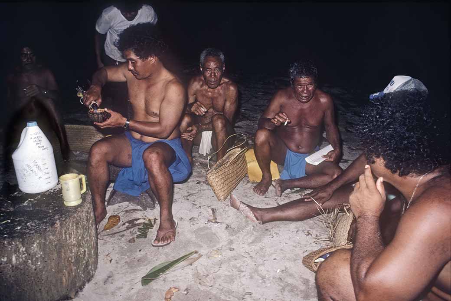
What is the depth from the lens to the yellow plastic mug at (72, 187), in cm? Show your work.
Edge pixels: (72, 173), (72, 206)
Physical size parallel to the image plane ≈ 25.3 cm
Apparent size = 206 - 173 = 33 px
Focal length ≈ 330 px
Distance from the camera = focal length * physical size / apparent size = 330 * 25.3 / 33 = 253.0 cm
